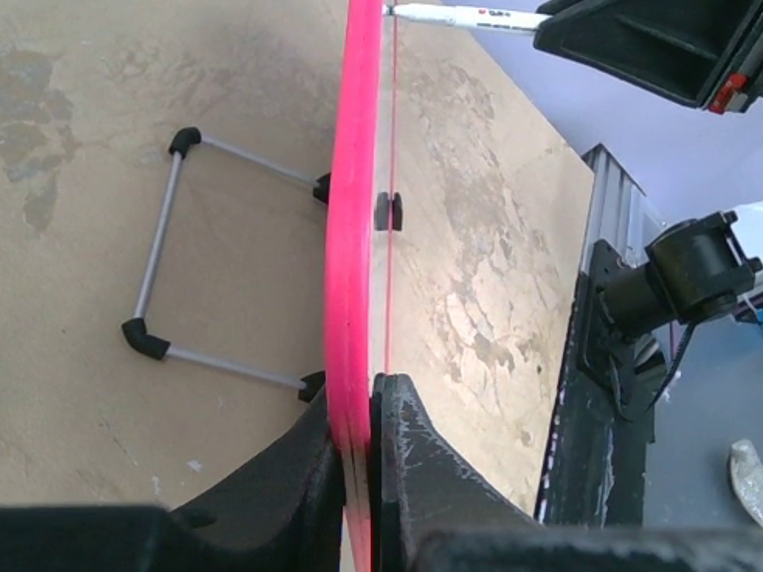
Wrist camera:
**Question:** Should the end effector go left or right so it's aligned with the white marker at (x=459, y=16)?
**Answer:** right

**Question:** what is distance of the white marker at (x=459, y=16) to the camera
No need to be exact. Don't use digits.
**Answer:** thirty centimetres

